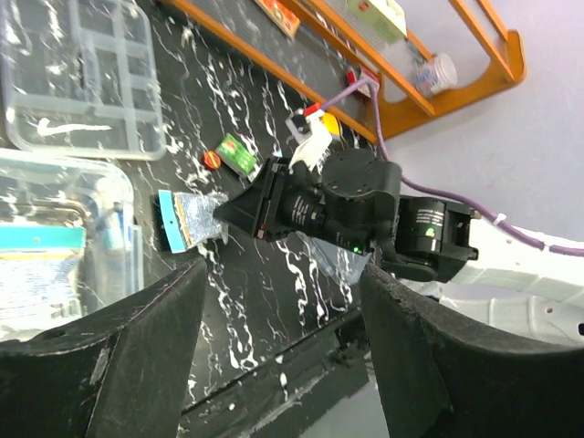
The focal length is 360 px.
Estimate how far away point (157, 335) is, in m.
0.093
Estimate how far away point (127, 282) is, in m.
0.287
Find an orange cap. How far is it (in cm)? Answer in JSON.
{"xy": [212, 160], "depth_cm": 49.9}
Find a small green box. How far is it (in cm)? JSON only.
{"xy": [234, 154], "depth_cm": 51.0}
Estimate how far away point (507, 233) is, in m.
0.347
